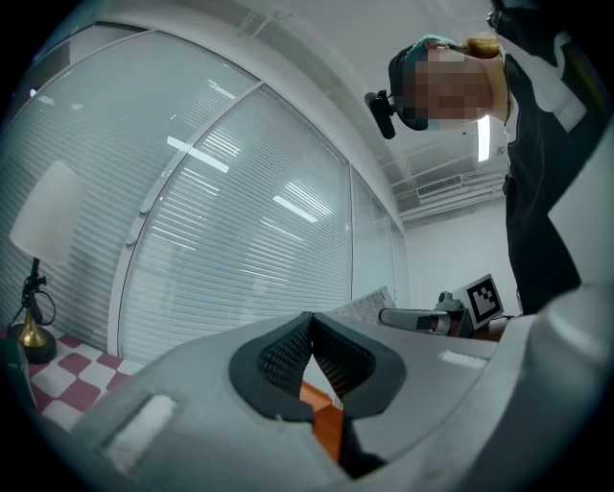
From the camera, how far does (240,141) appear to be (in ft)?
1.842

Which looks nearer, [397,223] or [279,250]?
[279,250]

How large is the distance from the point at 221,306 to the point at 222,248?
0.196 meters

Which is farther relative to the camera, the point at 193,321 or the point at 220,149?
the point at 220,149

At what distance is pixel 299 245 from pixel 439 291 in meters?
2.866

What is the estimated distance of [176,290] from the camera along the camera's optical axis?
33.1cm

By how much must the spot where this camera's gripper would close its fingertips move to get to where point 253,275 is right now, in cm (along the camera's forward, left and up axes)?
(41.1, 21.3, -6.6)

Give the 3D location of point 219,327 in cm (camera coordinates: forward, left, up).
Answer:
(39.5, 29.4, -27.6)

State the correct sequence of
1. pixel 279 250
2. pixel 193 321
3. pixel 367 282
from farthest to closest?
pixel 367 282
pixel 279 250
pixel 193 321

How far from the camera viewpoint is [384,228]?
177.2 cm

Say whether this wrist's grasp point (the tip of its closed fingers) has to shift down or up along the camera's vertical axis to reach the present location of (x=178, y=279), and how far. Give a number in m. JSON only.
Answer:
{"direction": "down", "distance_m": 0.054}

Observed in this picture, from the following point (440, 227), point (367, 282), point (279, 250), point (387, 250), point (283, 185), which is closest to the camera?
point (279, 250)

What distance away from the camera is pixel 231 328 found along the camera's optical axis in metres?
0.422

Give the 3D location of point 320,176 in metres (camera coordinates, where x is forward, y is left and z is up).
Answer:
(0.965, -0.091, 0.477)

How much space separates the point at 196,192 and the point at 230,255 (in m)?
0.254

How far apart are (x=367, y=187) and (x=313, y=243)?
131.2cm

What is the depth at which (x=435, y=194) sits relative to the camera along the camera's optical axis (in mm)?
2118

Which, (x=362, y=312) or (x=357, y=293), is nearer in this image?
(x=362, y=312)

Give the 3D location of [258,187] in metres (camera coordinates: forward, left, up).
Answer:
(0.601, 0.220, 0.249)

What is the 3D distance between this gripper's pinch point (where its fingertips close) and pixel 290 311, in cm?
54.9

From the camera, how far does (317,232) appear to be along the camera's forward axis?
2.675 ft

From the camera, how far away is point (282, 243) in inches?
25.23

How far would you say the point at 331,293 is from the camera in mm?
803

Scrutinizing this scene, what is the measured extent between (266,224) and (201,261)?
292 millimetres

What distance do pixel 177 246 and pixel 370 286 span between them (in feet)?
4.225

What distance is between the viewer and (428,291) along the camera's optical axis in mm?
2136

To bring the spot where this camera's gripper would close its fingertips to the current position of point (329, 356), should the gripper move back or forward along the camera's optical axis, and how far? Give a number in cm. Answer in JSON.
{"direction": "back", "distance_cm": 2.9}
